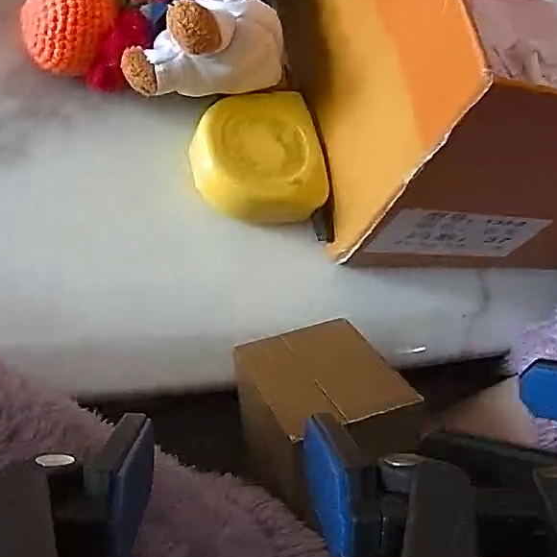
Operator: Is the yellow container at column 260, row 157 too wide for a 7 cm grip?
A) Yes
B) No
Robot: B)
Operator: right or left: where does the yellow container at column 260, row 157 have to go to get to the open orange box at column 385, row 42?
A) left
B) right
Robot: B)
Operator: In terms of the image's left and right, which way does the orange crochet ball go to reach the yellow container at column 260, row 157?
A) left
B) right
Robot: B)
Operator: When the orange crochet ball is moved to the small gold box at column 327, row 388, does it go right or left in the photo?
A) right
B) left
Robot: A)
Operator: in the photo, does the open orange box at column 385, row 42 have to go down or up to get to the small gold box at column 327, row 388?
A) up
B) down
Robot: B)
